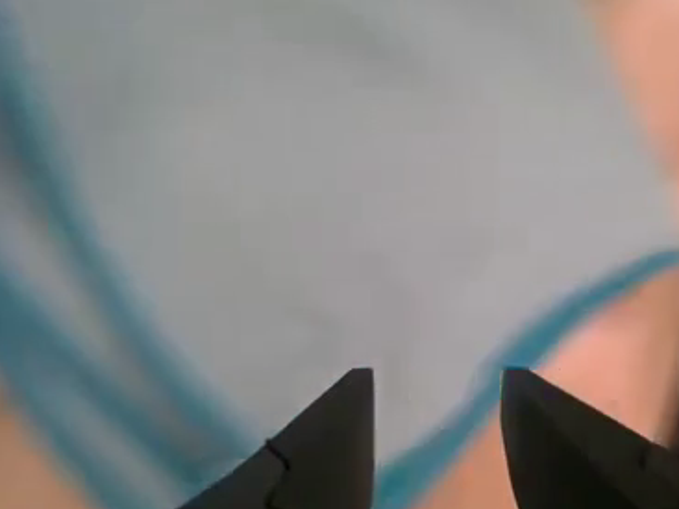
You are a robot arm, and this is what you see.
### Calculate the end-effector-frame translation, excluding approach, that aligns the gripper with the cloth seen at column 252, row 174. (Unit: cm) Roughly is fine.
Left: 5 cm, then up: 3 cm.

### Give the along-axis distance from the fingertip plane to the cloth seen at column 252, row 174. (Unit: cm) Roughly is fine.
6 cm.

